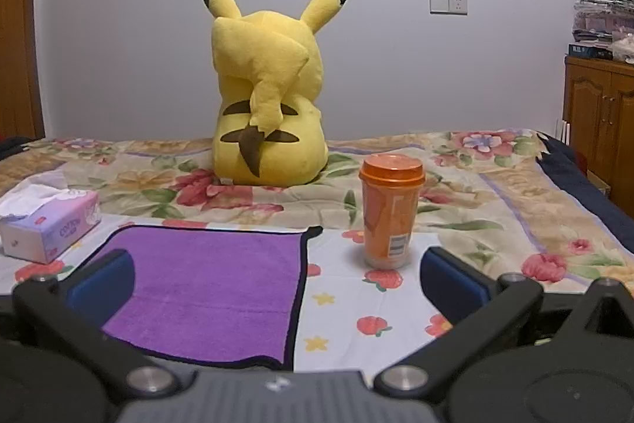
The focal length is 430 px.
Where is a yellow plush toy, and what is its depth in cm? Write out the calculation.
Position in the image: (269, 139)
Edges: (277, 13), (284, 186)
Span in the image = √((284 - 277)² + (186 - 13)²) = 173 px
Physical span ≈ 35.4 cm
Distance from the camera = focal length × physical span / span in the image = 430 × 35.4 / 173 = 88.0 cm
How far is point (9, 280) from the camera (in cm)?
47.2
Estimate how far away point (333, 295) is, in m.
0.474
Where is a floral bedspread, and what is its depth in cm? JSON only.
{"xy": [493, 208], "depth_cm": 70.9}
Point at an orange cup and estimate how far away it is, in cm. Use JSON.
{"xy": [393, 179], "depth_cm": 49.0}
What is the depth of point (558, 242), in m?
0.578
